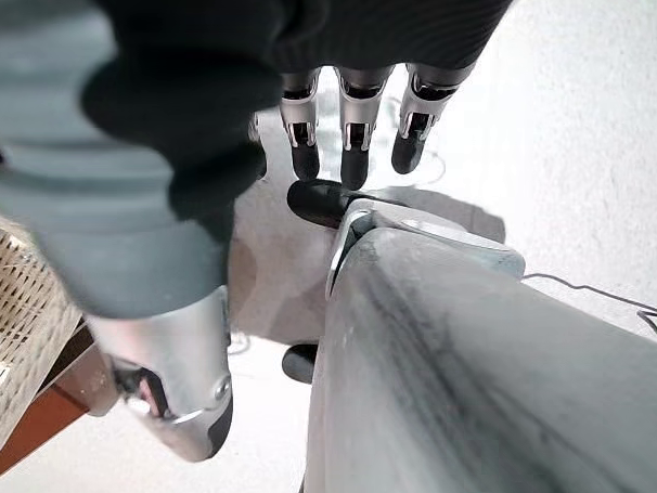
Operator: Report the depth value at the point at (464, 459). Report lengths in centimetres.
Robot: Around 7.5 cm
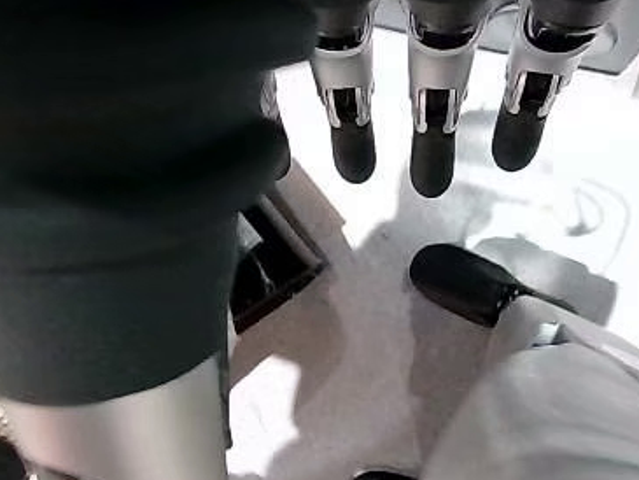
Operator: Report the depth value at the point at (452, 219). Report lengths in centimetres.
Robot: Around 62.7 cm
